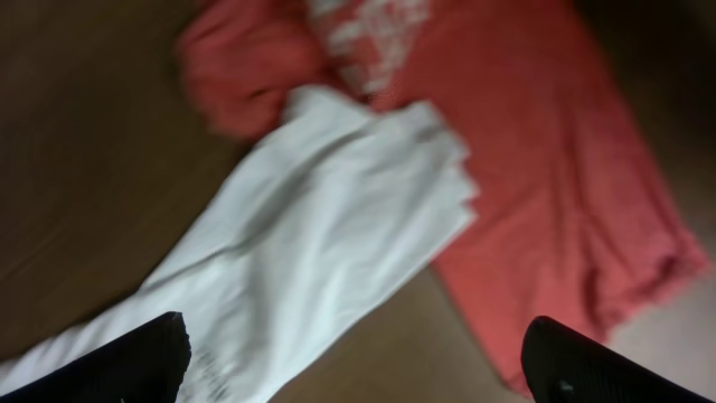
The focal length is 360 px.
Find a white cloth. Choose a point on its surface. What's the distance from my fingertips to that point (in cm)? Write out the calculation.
Where the fingertips would meet: pixel (354, 334), depth ≈ 9.5 cm
White cloth: pixel (337, 211), depth ≈ 30.6 cm
Ahead = object depth - fingertip depth = 30.6 - 9.5 = 21.1 cm
Right of the fingertips ≈ -1.4 cm
Down from the fingertips ≈ -2.6 cm
Straight-line distance = √(ahead² + right² + down²) = √(21.1² + (-1.4)² + (-2.6)²) = 21.3 cm
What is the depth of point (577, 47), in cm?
33.7
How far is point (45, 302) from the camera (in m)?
0.312
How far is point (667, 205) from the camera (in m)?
0.351
